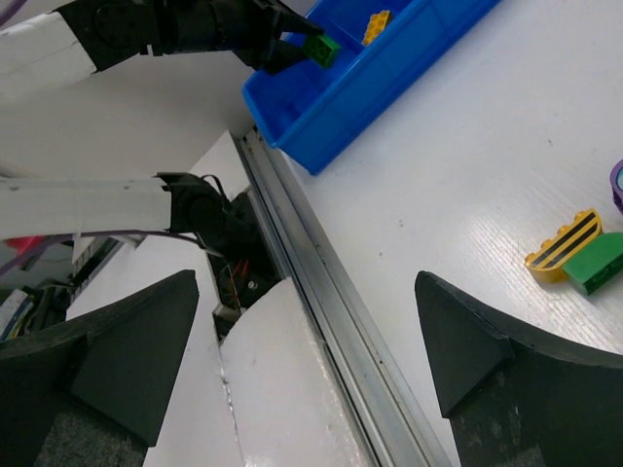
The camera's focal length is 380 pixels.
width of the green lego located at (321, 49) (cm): 4.8
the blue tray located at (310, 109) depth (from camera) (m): 0.466
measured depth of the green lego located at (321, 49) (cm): 49.9
